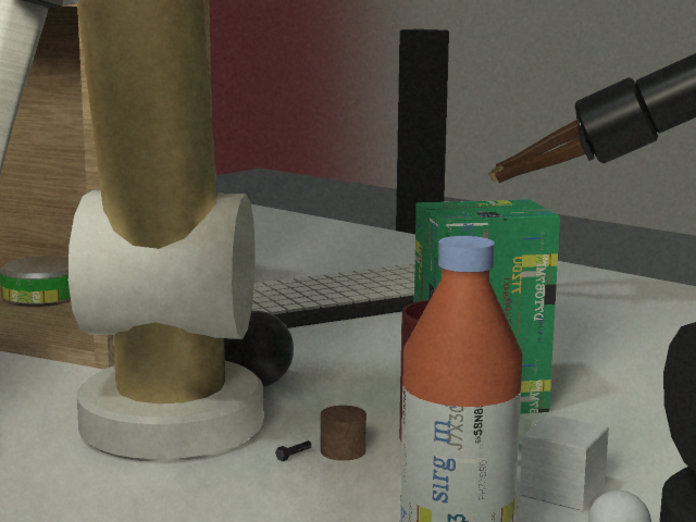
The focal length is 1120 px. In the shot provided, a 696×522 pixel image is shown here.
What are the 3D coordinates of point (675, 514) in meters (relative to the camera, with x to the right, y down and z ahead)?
(0.198, 0.153, 0.678)

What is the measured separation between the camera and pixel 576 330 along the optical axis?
1139 mm

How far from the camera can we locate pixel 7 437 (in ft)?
2.82

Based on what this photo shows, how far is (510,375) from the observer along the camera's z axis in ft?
1.98

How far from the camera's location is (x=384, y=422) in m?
0.90

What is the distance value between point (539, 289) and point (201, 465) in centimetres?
29.8

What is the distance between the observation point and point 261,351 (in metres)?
0.93

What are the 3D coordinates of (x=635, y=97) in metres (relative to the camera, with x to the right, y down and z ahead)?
(0.282, -0.160, 1.100)

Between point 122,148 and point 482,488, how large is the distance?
1.115ft

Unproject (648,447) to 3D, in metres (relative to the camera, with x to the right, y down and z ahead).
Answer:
(0.228, 0.141, 0.852)

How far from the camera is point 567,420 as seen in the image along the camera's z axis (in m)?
0.79

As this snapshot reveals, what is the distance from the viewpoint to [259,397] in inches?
34.00

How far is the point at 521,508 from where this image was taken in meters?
0.75

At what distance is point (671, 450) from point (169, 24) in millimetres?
481

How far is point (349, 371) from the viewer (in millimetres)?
1013

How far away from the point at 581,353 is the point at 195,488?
0.44 m
